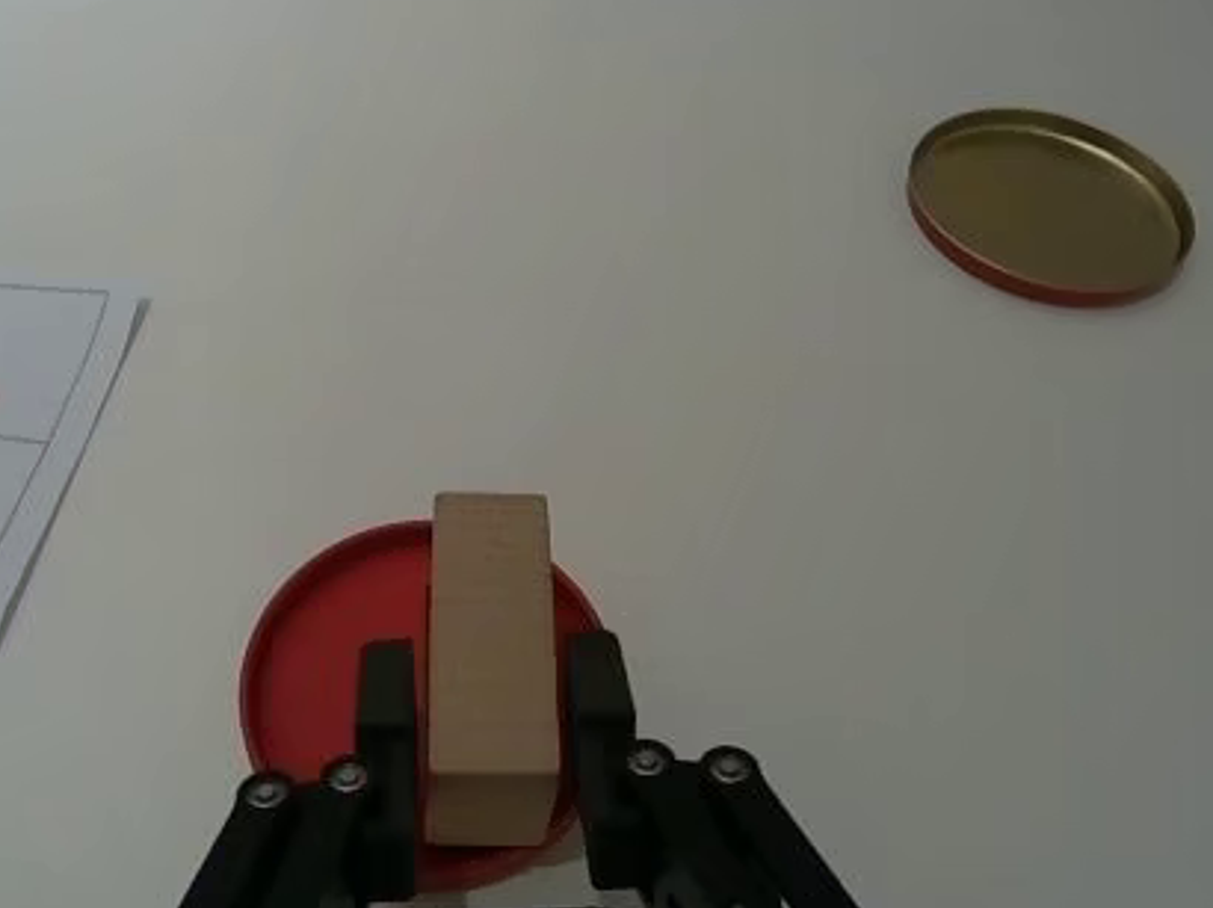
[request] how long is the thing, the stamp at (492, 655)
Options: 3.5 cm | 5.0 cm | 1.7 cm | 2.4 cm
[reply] 5.0 cm
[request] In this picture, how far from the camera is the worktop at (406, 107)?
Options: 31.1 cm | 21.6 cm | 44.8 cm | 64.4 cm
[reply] 31.1 cm
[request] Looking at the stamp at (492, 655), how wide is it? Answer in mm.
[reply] 18 mm.
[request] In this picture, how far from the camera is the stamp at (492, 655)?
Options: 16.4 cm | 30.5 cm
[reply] 16.4 cm
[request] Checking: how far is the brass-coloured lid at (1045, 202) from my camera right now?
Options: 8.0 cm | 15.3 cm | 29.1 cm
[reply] 29.1 cm
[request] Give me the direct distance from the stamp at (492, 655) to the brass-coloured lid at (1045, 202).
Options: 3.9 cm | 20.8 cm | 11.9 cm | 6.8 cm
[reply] 20.8 cm
